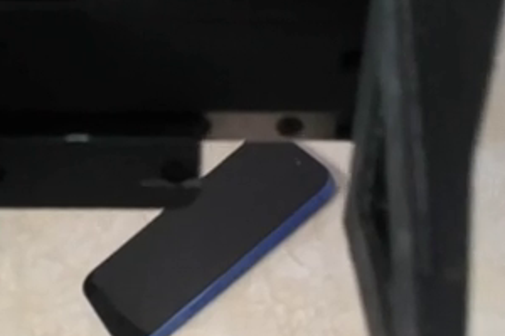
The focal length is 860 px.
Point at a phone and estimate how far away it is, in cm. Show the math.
Position in the image: (268, 187)
Edge pixels: (105, 325), (308, 155)
Size in pixels = √((308 - 105)² + (325 - 155)²) = 265 px
Actual size ≈ 14.5 cm
Depth = focal length × actual size / size in pixels = 860 × 14.5 / 265 = 47.1 cm
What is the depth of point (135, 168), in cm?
17.0
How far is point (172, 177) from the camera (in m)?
0.17
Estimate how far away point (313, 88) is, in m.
0.16
